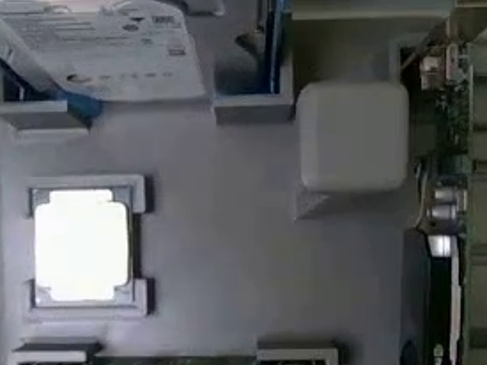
What's the distance to the pale rounded block from the camera position? Use a full sentence.
=> The range from the camera to the pale rounded block is 7.2 in.
Give me the depth of the grey holder. Use a full sentence.
=> Relative to the camera, the grey holder sits at a depth of 12.8 in.
How far would I have to move to get from the silver hard drive located at (94, 38) to the pale rounded block located at (355, 137) in a straight line? Use a full sentence.
=> The pale rounded block lies at a distance from the silver hard drive of about 4.1 in.
which of the silver hard drive and the square silver processor chip does the camera see from farther away
Use a full sentence.
=> Out of the silver hard drive and the square silver processor chip, the one further from the camera is the square silver processor chip.
Jaw opening for the pale rounded block? Use a full sentence.
=> The width across the pale rounded block works out to 1.1 in.
Give the 3D distance separating the wide green circuit card located at (440, 296) and the square silver processor chip located at (80, 247). Use a full sentence.
=> A string stretched from the wide green circuit card to the square silver processor chip would measure 6.2 in.
